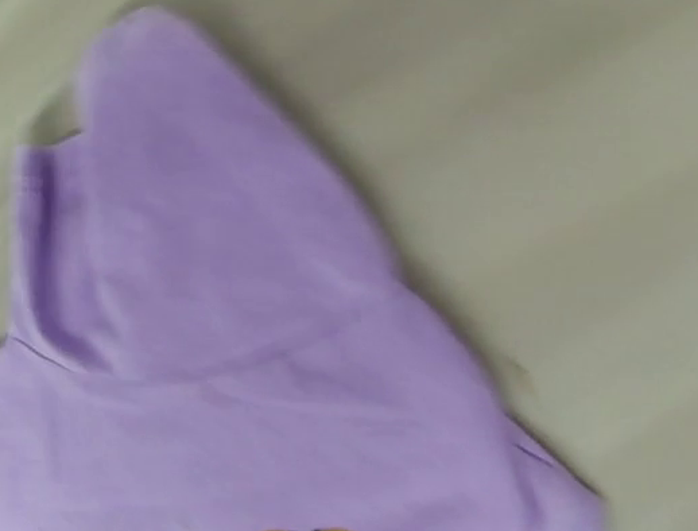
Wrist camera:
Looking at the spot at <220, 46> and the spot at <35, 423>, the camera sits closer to the spot at <220, 46>.
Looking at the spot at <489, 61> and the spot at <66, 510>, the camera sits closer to the spot at <489, 61>.
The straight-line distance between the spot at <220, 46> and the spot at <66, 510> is 22.1 centimeters.
